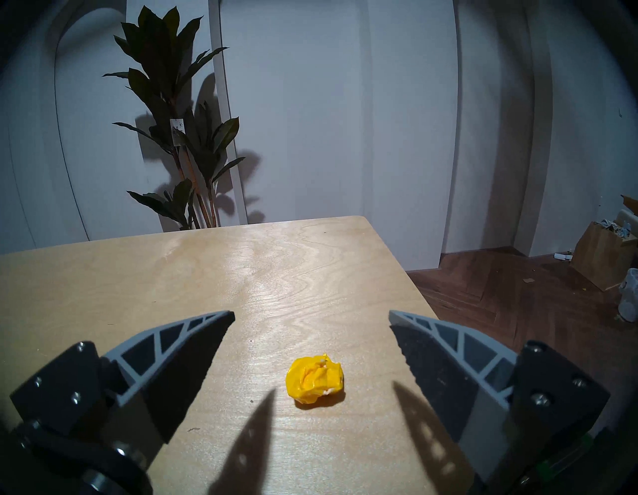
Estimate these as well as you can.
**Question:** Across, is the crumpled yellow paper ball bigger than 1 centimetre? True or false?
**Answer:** True.

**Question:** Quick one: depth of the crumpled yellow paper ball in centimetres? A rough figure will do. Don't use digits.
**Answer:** Fourteen centimetres.

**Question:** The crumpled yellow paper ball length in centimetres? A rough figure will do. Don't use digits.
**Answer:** Four centimetres.

